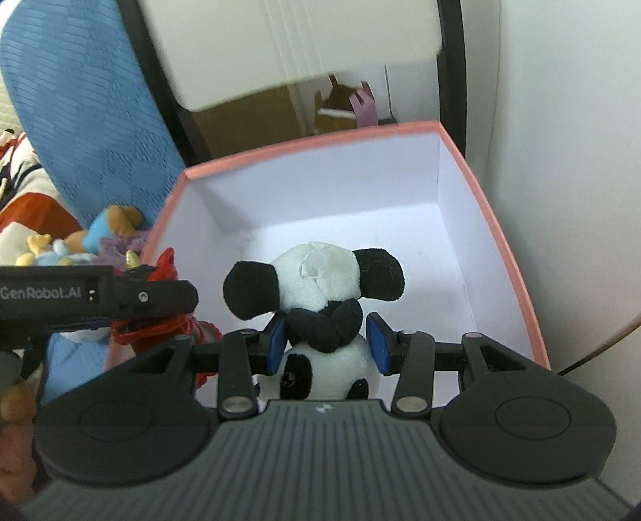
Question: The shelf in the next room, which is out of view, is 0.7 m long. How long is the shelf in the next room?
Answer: The shelf in the next room is 0.7 m long.

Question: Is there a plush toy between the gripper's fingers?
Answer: Yes, there is.

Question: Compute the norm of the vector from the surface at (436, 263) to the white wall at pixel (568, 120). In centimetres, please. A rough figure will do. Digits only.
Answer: 20

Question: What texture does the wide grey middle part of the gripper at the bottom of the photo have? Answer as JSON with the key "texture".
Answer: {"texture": "ribbed"}

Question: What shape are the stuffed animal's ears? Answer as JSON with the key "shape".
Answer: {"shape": "rounded"}

